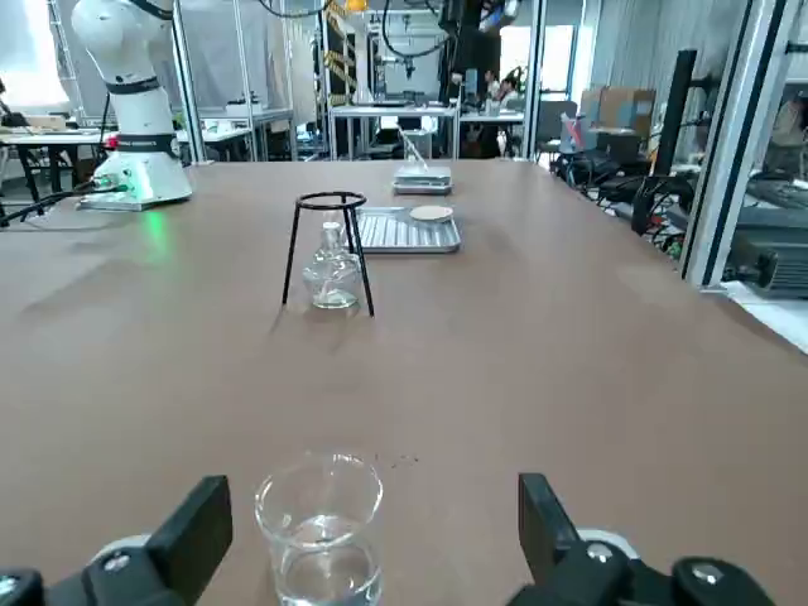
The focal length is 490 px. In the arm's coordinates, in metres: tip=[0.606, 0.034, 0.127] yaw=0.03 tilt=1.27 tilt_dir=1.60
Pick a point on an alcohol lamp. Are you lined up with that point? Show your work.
Alcohol lamp: pixel (335, 280)
Spot straight below the gripper: below the image
Error right in the image ≈ -0.073 m
Error up in the image ≈ 0.410 m
Image right, in the arm's axes = (cos(yaw), sin(yaw)) = (cos(0.03), sin(0.03)) = (1.000, 0.030)
Image up, in the arm's axes = (-sin(yaw), cos(yaw)) = (-0.030, 1.000)
Move = error right × image right + error up × image up = -0.073 × (1.000, 0.030) + 0.410 × (-0.030, 1.000) = (-0.085, 0.408) m
New position = tip + move = (0.606, 0.034) + (-0.085, 0.408) = (0.521, 0.442) m
Length of the move = √((-0.085)² + 0.408²) = 0.417 m
Lined up (within 0.02 m)? 0.417 ≥ 0.02, so no
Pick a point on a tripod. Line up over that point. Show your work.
Tripod: pixel (362, 264)
Spot straight below the gripper: below the image
Error right in the image ≈ -0.040 m
Error up in the image ≈ 0.406 m
Image right, in the arm's axes = (cos(yaw), sin(yaw)) = (cos(0.03), sin(0.03)) = (1.000, 0.030)
Image up, in the arm's axes = (-sin(yaw), cos(yaw)) = (-0.030, 1.000)
Move = error right × image right + error up × image up = -0.040 × (1.000, 0.030) + 0.406 × (-0.030, 1.000) = (-0.052, 0.405) m
New position = tip + move = (0.606, 0.034) + (-0.052, 0.405) = (0.554, 0.439) m
Length of the move = √((-0.052)² + 0.405²) = 0.408 m
Lined up already (within 0.02 m)? 0.408 ≥ 0.02, so no
